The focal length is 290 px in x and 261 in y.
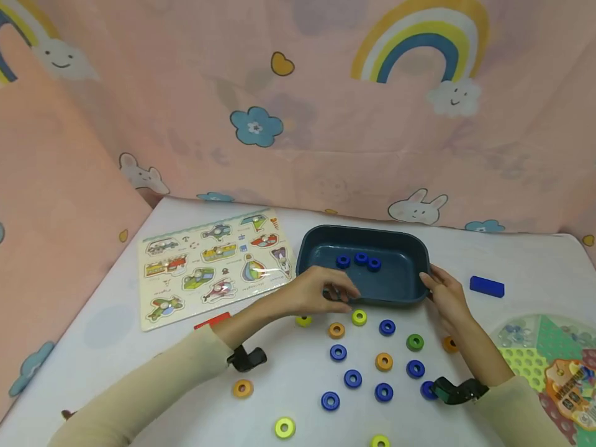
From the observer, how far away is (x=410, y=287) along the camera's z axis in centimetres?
55.1

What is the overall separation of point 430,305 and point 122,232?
0.649m

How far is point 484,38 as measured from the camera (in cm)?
36.3

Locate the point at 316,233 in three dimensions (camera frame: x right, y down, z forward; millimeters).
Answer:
(39, 24, 604)

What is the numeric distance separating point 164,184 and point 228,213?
158 millimetres

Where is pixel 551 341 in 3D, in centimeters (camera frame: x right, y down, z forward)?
(44.2, 23.0, 46.4)

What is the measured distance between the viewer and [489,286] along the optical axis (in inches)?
21.65

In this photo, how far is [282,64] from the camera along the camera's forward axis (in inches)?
16.29

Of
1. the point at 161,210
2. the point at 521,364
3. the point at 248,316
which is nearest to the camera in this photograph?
the point at 248,316

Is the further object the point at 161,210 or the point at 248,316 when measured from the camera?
the point at 161,210

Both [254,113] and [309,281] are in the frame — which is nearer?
[309,281]

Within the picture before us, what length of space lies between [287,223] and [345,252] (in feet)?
0.536

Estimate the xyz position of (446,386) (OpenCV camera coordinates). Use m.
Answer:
(0.211, 0.257, 0.393)

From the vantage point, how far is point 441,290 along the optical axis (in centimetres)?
44.9

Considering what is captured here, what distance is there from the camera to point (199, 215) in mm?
724

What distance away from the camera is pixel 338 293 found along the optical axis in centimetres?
46.9

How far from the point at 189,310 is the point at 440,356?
1.495 ft

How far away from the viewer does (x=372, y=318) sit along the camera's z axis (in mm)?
527

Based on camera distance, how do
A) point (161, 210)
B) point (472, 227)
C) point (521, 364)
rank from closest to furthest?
point (521, 364)
point (472, 227)
point (161, 210)

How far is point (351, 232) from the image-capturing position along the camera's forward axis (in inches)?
24.24

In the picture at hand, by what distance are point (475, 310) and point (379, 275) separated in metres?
0.195

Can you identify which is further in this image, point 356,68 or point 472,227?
point 472,227

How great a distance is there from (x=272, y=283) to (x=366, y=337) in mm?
211
